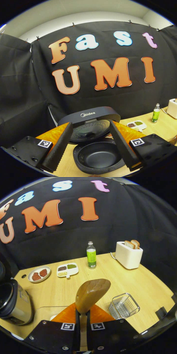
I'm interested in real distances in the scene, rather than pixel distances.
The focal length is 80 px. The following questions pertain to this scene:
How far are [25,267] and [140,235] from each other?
4.455 feet

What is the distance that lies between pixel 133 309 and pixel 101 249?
26.05 inches

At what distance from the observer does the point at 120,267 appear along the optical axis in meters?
0.553

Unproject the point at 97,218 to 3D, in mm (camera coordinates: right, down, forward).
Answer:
(91, -482, 589)

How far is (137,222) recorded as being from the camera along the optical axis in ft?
2.114

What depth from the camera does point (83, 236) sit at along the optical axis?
2.171 ft

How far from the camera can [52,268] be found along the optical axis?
0.637 metres

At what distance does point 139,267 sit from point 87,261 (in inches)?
17.38

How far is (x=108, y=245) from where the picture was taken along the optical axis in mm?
766

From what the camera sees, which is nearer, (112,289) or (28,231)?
(112,289)

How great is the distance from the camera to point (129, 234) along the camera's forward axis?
0.735 m

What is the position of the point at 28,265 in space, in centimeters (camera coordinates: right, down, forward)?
(-63.6, 0.0, 67.1)

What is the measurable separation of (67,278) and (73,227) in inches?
18.84

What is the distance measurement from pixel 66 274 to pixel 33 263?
457 mm

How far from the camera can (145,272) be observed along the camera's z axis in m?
0.455

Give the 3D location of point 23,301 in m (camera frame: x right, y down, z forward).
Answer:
(-0.266, 0.173, 0.209)

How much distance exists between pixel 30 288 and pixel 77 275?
358mm

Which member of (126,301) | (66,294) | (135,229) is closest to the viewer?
(126,301)

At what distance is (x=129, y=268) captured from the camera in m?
0.494

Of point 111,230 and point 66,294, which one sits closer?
point 66,294

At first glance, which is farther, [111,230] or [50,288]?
[111,230]

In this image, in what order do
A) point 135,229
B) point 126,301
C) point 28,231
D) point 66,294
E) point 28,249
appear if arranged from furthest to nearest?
1. point 135,229
2. point 28,249
3. point 28,231
4. point 66,294
5. point 126,301

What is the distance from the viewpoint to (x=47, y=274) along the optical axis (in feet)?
1.665
